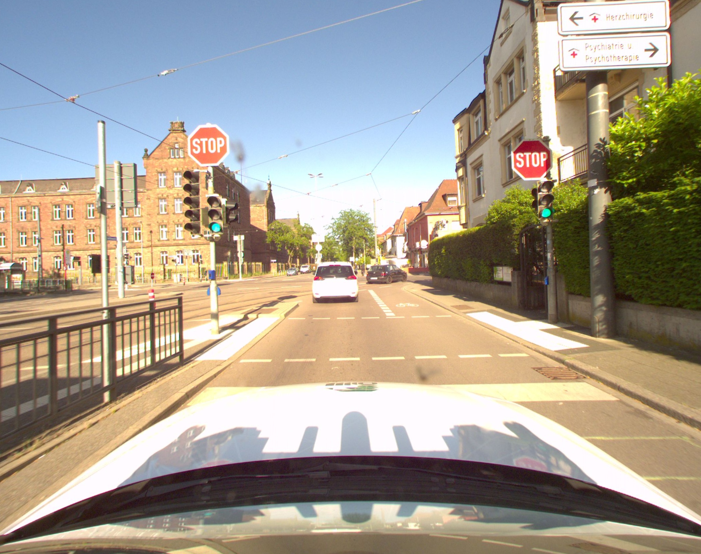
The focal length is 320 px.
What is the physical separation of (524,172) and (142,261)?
53.4 metres

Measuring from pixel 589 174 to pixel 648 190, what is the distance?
1.02 meters

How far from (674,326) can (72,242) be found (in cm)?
6309

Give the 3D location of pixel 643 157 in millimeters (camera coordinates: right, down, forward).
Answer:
(5529, -2244, 6040)

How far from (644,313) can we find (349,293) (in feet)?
26.8

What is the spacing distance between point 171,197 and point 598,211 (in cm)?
5154

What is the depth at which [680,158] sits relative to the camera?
4.95 m

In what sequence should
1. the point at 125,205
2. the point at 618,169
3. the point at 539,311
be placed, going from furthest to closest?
the point at 125,205, the point at 539,311, the point at 618,169

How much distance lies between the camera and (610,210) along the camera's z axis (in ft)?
17.9

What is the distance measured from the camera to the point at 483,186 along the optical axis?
19125mm

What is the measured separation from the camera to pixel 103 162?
134 inches

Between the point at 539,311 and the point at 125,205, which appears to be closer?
the point at 539,311

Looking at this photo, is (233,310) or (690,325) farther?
(233,310)

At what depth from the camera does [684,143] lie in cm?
489

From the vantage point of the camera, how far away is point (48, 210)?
4716cm

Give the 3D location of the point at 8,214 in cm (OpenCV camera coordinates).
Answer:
(-5113, -931, 4710)

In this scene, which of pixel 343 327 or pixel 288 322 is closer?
pixel 343 327

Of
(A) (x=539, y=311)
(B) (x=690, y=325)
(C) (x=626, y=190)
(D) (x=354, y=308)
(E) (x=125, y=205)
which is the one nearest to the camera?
(B) (x=690, y=325)

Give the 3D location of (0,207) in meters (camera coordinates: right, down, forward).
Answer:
(-52.39, -10.27, 47.04)

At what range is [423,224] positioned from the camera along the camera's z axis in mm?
43820

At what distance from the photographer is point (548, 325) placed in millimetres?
6903

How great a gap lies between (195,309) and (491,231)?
10873 mm

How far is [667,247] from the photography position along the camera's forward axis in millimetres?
4562
